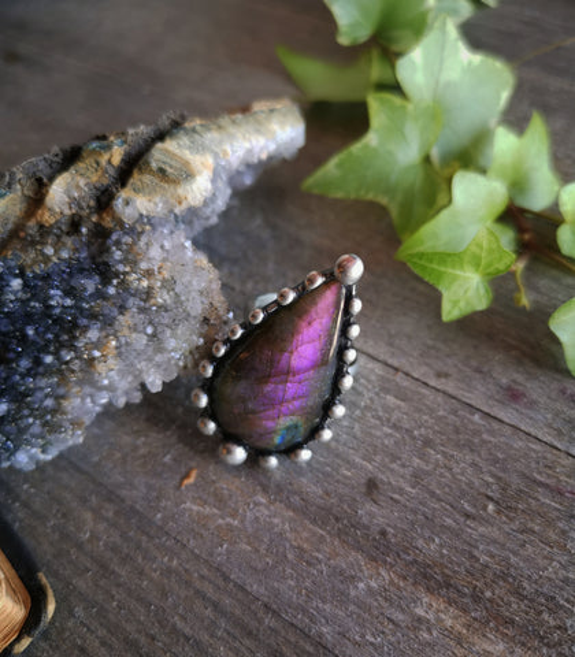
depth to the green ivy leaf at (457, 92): 0.171 m
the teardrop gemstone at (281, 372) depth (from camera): 0.149 m
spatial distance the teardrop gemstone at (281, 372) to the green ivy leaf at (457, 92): 0.066 m
